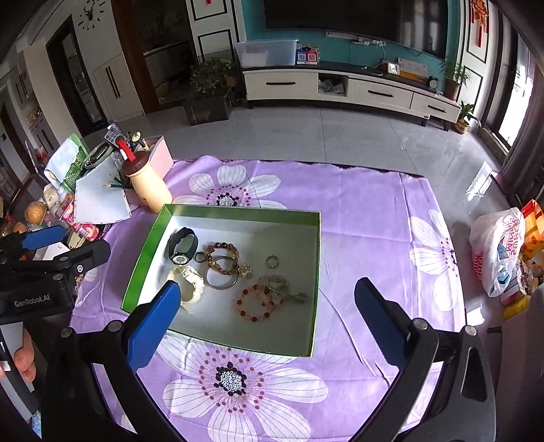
Query: From the camera, how far is the yellow bottle at column 147, row 181?
A: 20.4 centimeters
B: 37.7 centimeters
Result: B
Query: Depth ordering question: the black watch at column 182, row 245 in front of the cream watch at column 193, row 280 relative to the camera?
A: No
B: Yes
Result: A
Query: Say which is more distant from the camera: pixel column 214, row 145 or the green box at column 145, row 253.
A: pixel column 214, row 145
B: the green box at column 145, row 253
Result: A
Query: For the log: distance between the cream watch at column 193, row 280 and the black watch at column 182, row 245?
A: 5.2 centimeters
B: 10.4 centimeters
Result: B
Query: Pixel column 171, row 299 vs pixel column 363, row 226: is the first one nearer the camera?
A: Yes
B: No
Result: A
Query: Find the depth of pixel column 168, row 154.
A: 51.5 centimeters
B: 19.6 centimeters
C: 31.8 centimeters
D: 83.6 centimeters
Result: A
Query: From where this photo was taken, how far away is pixel column 429, row 118?
A: 53.5 centimeters
B: 87.4 centimeters
C: 142.9 centimeters
Result: C
Query: How much is the distance from the yellow bottle at column 147, row 181 to the green box at column 145, row 253?
A: 4.1 centimeters
B: 8.1 centimeters
C: 16.2 centimeters
D: 32.2 centimeters
Result: C
